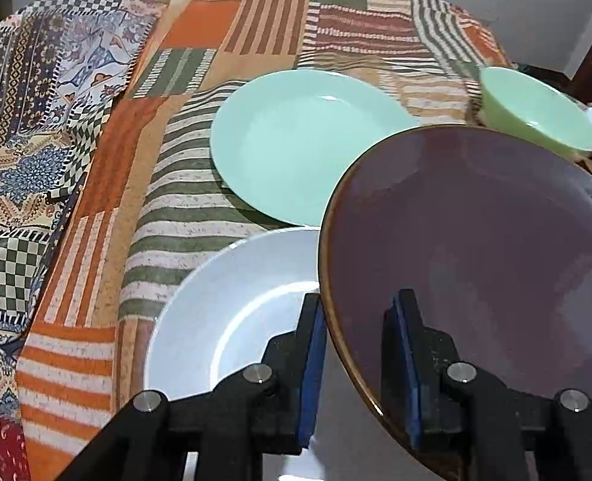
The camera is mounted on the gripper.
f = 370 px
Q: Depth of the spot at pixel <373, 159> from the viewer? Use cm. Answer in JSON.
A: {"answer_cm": 15.0}
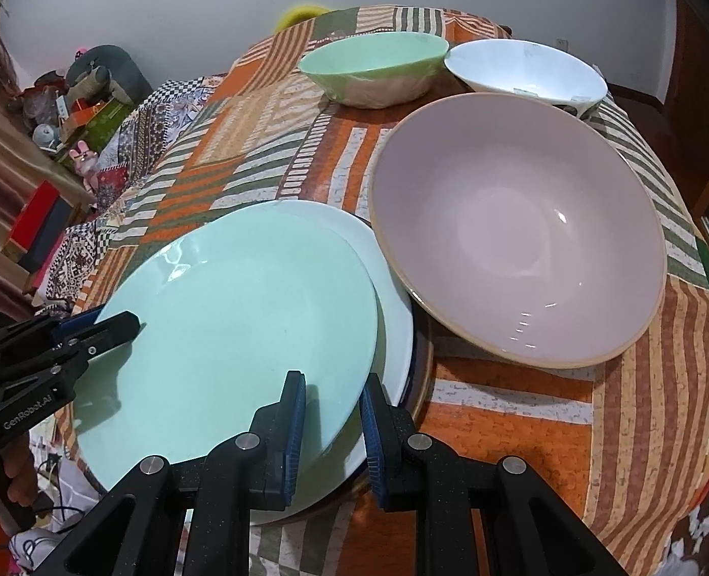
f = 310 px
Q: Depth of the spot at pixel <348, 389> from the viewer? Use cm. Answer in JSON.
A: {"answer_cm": 11.5}
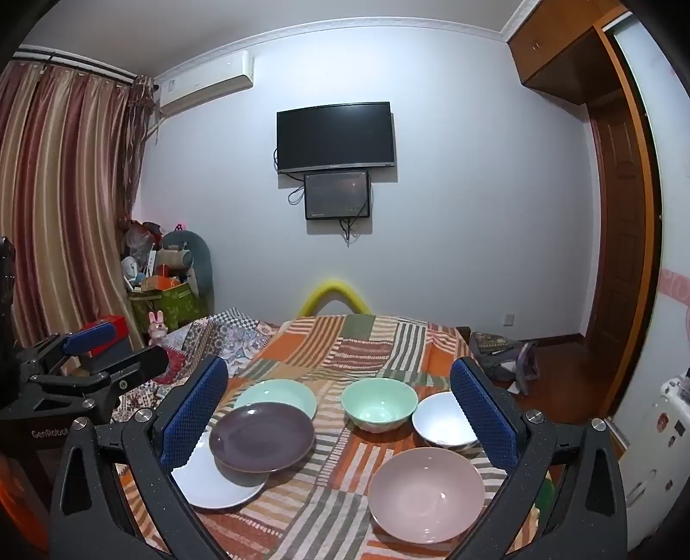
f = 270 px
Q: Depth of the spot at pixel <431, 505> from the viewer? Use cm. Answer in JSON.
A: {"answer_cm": 26.4}
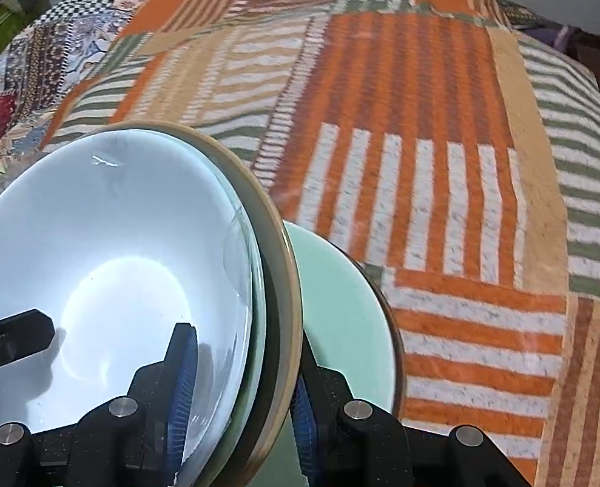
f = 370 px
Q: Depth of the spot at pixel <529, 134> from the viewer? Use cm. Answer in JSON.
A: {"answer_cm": 25.0}
